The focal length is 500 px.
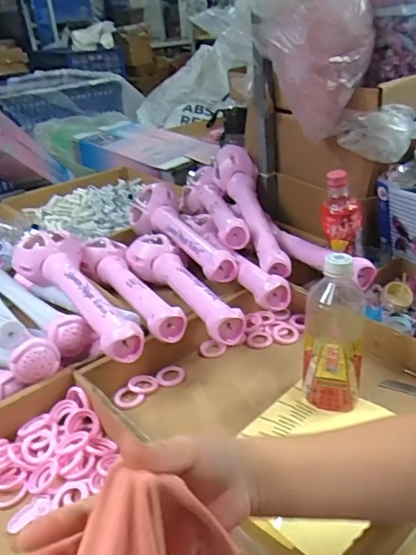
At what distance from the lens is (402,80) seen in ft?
2.40

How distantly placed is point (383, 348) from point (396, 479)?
30.2cm

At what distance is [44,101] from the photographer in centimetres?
223.2

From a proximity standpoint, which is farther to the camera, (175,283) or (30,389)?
(175,283)

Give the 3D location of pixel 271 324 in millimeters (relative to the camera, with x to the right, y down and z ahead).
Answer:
(96, 70, 743)

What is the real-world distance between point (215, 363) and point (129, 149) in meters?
0.87

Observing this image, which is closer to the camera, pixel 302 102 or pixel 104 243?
pixel 302 102

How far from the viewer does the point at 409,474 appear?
0.36m

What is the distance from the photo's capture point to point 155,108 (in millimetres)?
1959

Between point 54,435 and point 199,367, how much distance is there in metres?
0.20

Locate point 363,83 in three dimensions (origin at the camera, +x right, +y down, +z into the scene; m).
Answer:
(0.236, -0.294, 0.732)

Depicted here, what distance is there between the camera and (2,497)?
520 mm

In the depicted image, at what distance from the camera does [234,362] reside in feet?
2.21

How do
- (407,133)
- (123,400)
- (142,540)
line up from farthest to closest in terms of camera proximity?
(407,133)
(123,400)
(142,540)

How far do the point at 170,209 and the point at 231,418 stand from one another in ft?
1.50

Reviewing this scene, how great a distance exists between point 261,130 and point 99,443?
1.964 feet

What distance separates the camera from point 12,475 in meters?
0.54

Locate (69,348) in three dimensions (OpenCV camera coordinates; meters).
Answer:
(-0.174, 0.089, 0.640)

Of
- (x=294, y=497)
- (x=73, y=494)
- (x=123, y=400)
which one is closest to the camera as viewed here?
(x=294, y=497)

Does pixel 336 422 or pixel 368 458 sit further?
pixel 336 422

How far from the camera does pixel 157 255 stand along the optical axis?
0.83 m

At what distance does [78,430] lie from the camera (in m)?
0.58

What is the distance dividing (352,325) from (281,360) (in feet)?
0.42
